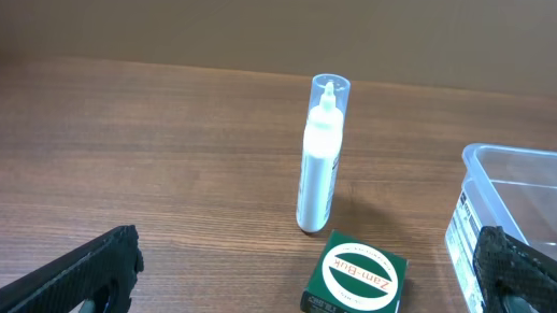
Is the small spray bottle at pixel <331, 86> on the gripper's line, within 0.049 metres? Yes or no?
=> Yes
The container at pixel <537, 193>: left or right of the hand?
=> Right
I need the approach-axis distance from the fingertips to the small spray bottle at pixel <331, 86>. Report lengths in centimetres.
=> 18.5 centimetres
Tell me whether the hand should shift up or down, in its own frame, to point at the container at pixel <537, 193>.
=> Down
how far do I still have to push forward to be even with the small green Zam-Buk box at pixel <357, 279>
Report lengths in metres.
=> 0.107 metres
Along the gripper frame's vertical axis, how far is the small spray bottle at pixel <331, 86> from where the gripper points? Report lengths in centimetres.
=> Down by 2.4 centimetres
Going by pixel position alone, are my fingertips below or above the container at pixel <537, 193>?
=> Below
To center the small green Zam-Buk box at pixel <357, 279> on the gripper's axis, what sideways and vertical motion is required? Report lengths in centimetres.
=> Right by 3.6 centimetres; down by 14.4 centimetres
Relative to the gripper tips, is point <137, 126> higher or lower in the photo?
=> Higher
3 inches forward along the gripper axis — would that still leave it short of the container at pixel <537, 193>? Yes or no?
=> Yes
